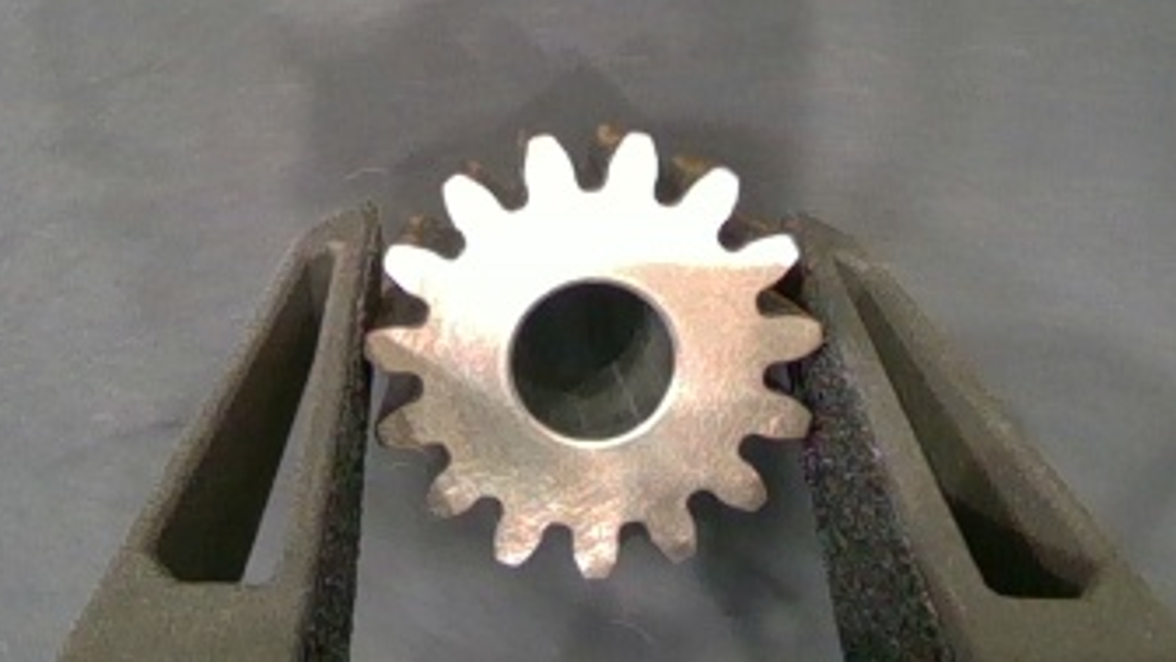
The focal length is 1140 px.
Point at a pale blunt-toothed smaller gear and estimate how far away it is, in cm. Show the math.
Location: (554, 439)
Edge pixels: (465, 177), (698, 488)
Size in the image = √((698 − 465)² + (488 − 177)²) = 389 px
Physical size ≈ 3.8 cm
Distance from the camera = focal length × physical size / size in the image = 1140 × 3.8 / 389 = 11.1 cm
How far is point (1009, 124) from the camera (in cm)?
14.1
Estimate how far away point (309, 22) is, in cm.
13.7
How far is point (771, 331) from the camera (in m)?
0.107
